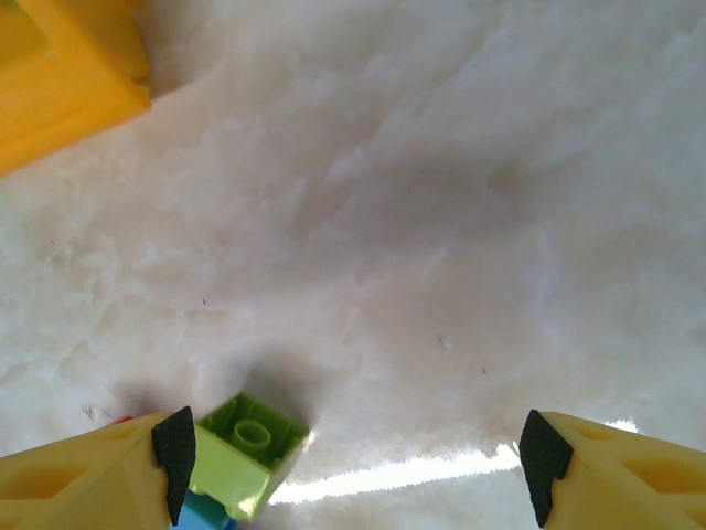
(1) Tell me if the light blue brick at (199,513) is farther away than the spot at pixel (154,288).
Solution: No.
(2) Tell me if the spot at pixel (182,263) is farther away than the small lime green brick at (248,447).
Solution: Yes.
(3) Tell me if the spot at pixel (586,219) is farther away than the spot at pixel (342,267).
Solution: No.
